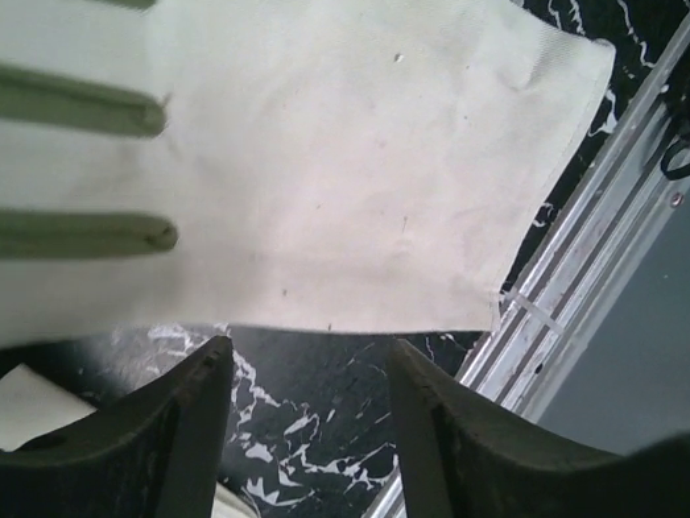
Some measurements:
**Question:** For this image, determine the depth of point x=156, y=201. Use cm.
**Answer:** I'd say 15.8 cm.

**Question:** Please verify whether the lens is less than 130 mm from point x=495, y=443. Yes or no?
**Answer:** Yes

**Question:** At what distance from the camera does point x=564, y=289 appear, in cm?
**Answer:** I'd say 30.4 cm.

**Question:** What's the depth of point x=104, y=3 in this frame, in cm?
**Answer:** Depth: 13.6 cm.

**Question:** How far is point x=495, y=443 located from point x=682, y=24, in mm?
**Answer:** Approximately 299 mm.

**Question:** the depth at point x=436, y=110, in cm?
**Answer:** 20.7 cm, roughly.

